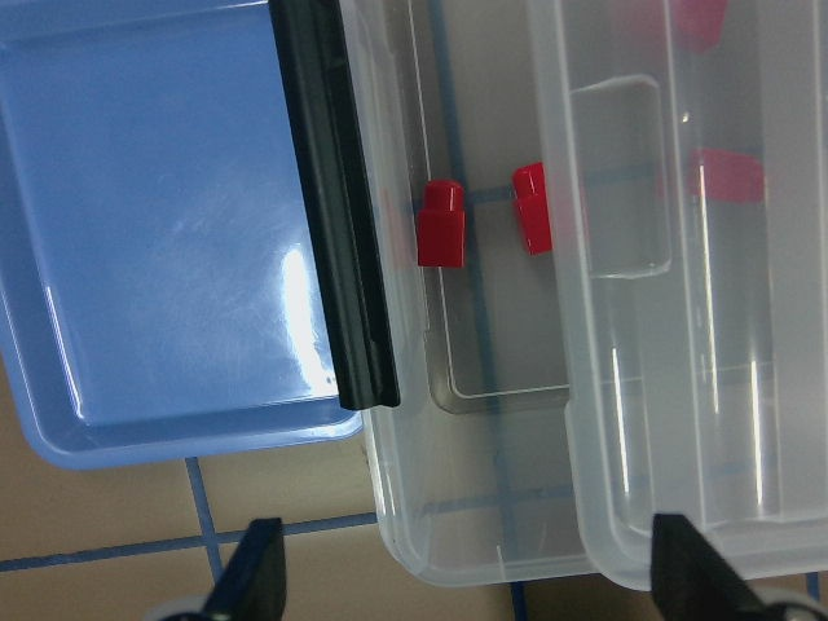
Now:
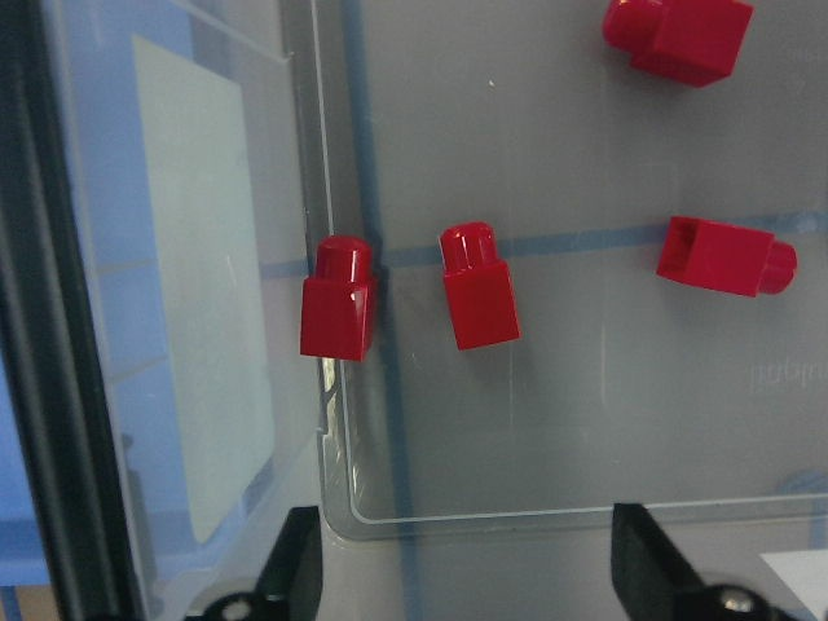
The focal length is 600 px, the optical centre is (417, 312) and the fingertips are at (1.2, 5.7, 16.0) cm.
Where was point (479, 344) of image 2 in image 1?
[545, 247]
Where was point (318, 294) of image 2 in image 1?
[428, 219]
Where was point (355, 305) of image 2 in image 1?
[455, 226]
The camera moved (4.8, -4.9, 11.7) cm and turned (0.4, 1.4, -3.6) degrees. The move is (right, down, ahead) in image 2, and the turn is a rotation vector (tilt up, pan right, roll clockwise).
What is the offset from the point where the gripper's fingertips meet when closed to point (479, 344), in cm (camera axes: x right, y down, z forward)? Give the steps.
Same point in image 1: (545, 247)
Lens distortion: small
With the camera's turn undone = (545, 247) rotated by (-0.4, -1.4, 3.6) degrees = (533, 259)
Disparity in y = 259 - 344 = -85 px
Pixels from centre = 259 - 312 = -53 px
Depth = (focal length × move down - pixels from centre × move ahead) / disparity = (600 × (-4.9) - (-53) × 11.7) / (-85) = (-2940 - (-620.1)) / (-85) = -2319.9 / (-85) = 27.3 cm
Right of the camera = (x - centre x) × depth / focal length = (479 - 417) × 27.3 / 600 = 2.8 cm
Down from the camera = (y - centre y) × depth / focal length = (344 - 312) × 27.3 / 600 = 1.5 cm
Offset = (right, down, depth) - fingertips = (2.8, 1.5, 27.3) - (1.2, 5.7, 16.0) = (1.6, -4.2, 11.3) cm
Would closing now pinch that exact spot? no
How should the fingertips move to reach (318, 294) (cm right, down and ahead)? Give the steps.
Same point in image 1: (428, 219)
Lens distortion: small
With the camera's turn undone = (428, 219) rotated by (-0.4, -1.4, 3.6) degrees = (419, 224)
Disparity in x = 419 - 318 = 101 px
Pixels from centre = 419 - 417 = 2 px
Depth = (focal length × move right - pixels from centre × move ahead) / disparity = (600 × 4.8 - 2 × 11.7) / 101 = (2880 - 23.4) / 101 = 2856.6 / 101 = 28.3 cm
Right of the camera = (x - centre x) × depth / focal length = (318 - 417) × 28.3 / 600 = -4.7 cm
Down from the camera = (y - centre y) × depth / focal length = (294 - 312) × 28.3 / 600 = -0.8 cm
Offset = (right, down, depth) - fingertips = (-4.7, -0.8, 28.3) - (1.2, 5.7, 16.0) = (-5.9, -6.5, 12.3) cm
Would closing now pinch that exact spot? no
